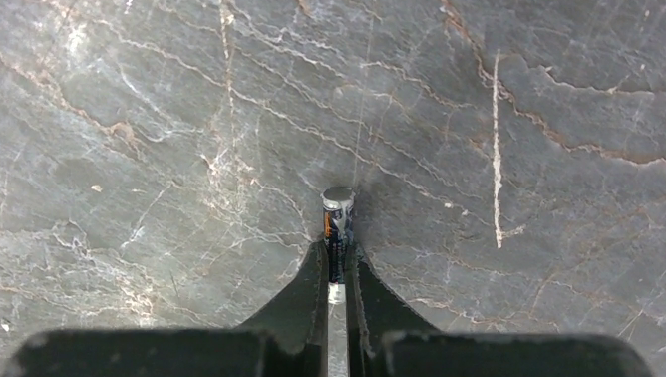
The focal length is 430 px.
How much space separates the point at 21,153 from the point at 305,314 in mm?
107

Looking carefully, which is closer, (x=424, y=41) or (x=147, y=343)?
(x=147, y=343)

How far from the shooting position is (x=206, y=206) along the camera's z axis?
0.469ft

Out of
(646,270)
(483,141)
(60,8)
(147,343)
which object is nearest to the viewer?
(147,343)

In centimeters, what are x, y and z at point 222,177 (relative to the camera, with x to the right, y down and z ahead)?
(-3.5, -0.4, 13.8)

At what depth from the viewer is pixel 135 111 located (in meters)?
0.128

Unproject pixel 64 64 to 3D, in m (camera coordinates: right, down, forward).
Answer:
(-0.074, -0.034, 0.121)

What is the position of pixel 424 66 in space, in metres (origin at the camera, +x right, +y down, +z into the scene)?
(0.026, -0.035, 0.125)

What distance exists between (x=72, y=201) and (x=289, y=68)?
83mm

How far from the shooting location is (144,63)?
12.2 cm

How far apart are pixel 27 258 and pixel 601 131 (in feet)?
0.645

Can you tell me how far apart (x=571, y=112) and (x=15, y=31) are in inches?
6.31

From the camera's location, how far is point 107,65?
0.122 m

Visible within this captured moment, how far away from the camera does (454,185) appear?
0.466 ft

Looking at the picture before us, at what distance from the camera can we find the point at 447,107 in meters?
0.130

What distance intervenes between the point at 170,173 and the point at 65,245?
4.8cm

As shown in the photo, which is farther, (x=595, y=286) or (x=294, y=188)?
(x=595, y=286)

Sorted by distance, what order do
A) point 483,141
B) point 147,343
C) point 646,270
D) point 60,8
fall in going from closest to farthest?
point 147,343
point 60,8
point 483,141
point 646,270

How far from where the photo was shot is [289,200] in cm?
14.3

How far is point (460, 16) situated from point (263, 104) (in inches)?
2.38

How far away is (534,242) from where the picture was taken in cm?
15.4

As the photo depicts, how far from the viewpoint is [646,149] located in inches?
5.45

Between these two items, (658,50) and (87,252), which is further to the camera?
(87,252)
